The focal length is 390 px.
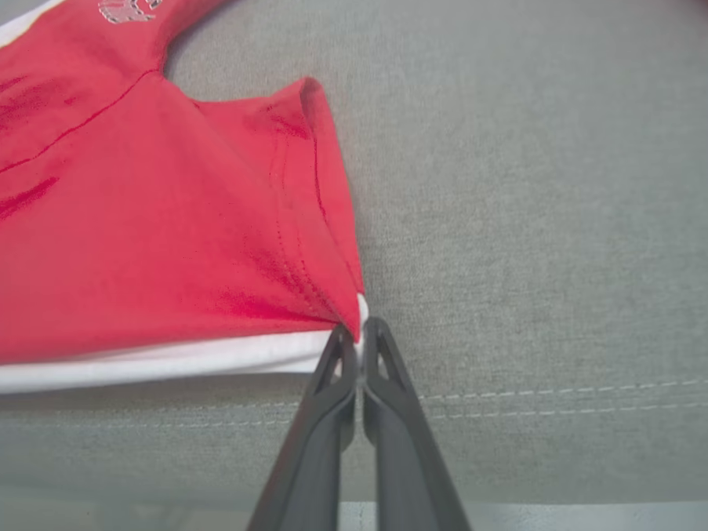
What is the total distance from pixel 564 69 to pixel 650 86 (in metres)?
0.033

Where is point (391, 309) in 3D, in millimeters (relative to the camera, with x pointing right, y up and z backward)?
(14, -17, -147)

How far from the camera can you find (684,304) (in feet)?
0.408

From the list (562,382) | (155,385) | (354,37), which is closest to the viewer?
(562,382)

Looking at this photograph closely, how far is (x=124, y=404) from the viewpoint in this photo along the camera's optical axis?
162 mm

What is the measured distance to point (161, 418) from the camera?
158 mm

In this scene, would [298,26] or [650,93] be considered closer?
[650,93]

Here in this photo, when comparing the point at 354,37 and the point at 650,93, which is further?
the point at 354,37

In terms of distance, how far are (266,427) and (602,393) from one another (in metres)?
0.120

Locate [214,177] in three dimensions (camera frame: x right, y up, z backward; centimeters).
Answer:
(-6.0, 3.8, -17.0)

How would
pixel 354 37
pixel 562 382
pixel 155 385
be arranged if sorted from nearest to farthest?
pixel 562 382 < pixel 155 385 < pixel 354 37

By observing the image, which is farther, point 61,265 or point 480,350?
point 61,265

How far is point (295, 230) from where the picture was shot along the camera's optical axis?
0.145m

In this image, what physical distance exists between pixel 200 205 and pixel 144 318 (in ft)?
0.174

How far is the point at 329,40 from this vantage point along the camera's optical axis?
220 millimetres

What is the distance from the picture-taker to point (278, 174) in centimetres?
17.1

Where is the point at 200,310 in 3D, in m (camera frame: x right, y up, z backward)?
(-0.061, -0.018, -0.152)

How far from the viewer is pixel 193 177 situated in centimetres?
17.7

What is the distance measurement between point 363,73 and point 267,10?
0.099m

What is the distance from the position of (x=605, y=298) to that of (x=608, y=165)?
0.051m

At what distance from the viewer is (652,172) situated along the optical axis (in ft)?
0.459

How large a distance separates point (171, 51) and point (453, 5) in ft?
0.570

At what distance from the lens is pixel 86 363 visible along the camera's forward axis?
0.157 m
